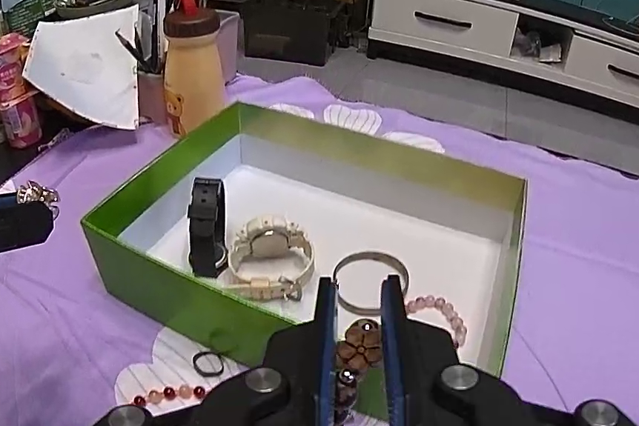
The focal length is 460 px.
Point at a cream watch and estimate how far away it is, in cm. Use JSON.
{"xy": [267, 236], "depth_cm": 33.8}
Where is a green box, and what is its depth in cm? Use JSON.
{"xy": [378, 176], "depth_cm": 41.1}
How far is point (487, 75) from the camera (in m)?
1.905
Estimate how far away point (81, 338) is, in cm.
26.7
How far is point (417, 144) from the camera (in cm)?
54.3
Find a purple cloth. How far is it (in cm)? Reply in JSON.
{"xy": [634, 307], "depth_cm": 34.8}
